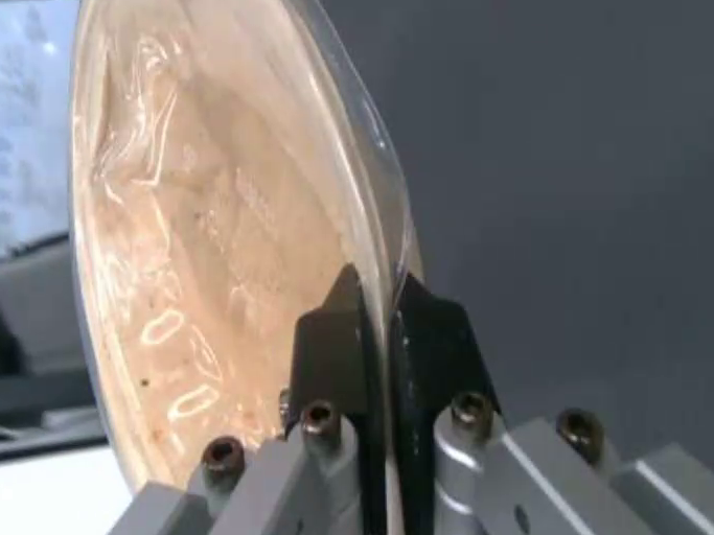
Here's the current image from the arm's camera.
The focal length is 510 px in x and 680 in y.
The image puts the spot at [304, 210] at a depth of 17.5 cm.
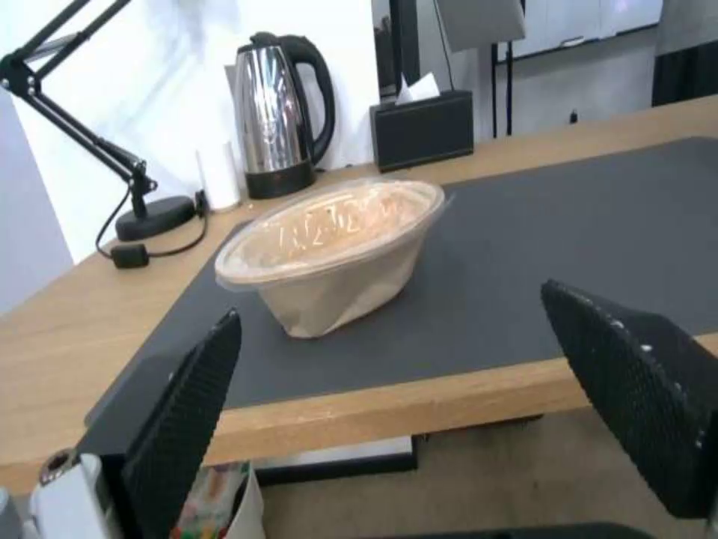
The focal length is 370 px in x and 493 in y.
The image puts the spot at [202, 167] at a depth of 71.6 cm.
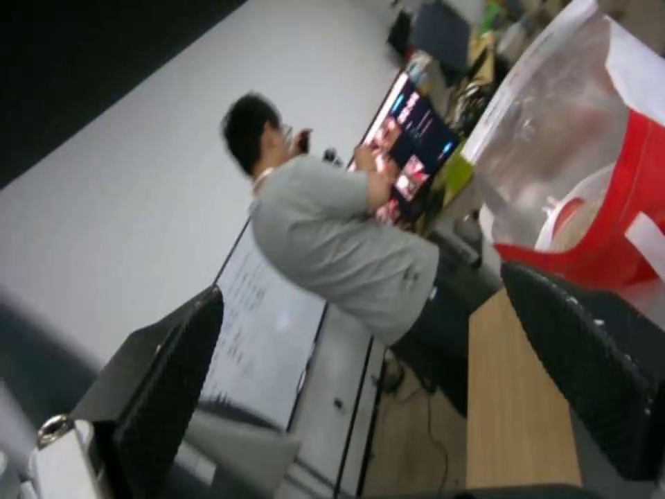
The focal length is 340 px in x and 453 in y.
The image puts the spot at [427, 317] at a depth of 110.3 cm.
